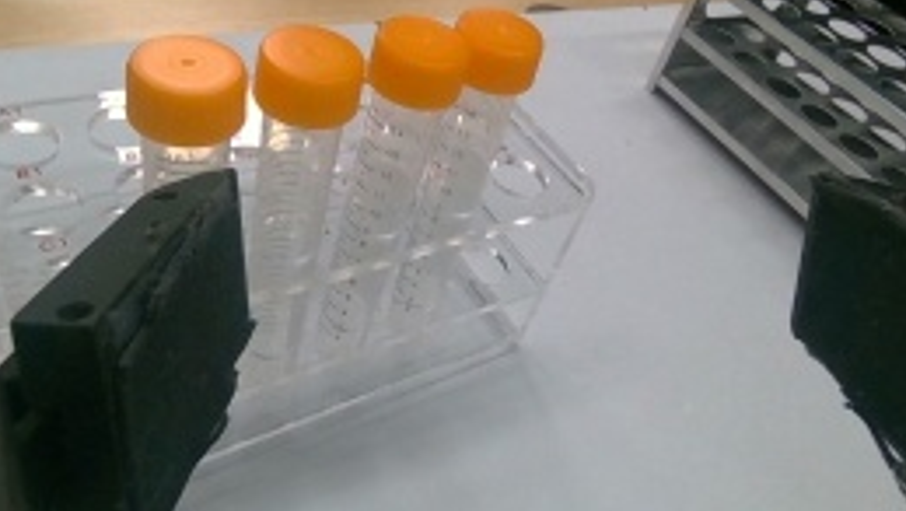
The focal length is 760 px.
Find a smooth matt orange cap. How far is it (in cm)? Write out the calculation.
Pixel: (421, 54)
Endpoints: (371, 55), (464, 70)
Apparent size = √((464 − 371)² + (70 − 55)²) = 94 px
Actual size ≈ 2.0 cm
Depth = focal length × actual size / apparent size = 760 × 2.0 / 94 = 16.2 cm
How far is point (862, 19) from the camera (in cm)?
37.5
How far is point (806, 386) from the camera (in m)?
0.28
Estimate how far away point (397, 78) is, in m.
0.16
